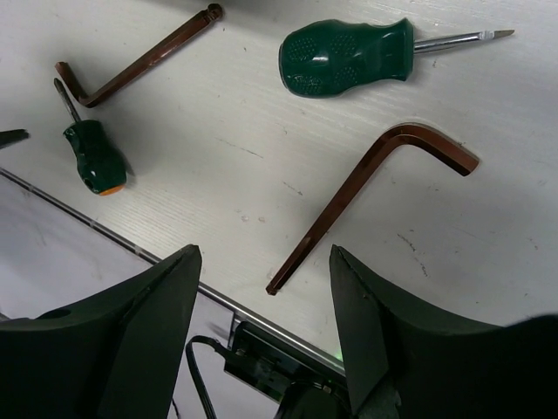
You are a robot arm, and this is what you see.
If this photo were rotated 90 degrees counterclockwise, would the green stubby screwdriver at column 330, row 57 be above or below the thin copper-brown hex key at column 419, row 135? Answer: below
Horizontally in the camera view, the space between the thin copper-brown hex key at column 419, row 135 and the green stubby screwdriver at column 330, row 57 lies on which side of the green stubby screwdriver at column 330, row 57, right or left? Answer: right
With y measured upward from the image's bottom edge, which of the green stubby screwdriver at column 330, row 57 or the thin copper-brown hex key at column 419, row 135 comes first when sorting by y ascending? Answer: the thin copper-brown hex key
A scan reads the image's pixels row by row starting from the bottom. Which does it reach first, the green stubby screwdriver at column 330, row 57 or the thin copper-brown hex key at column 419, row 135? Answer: the thin copper-brown hex key
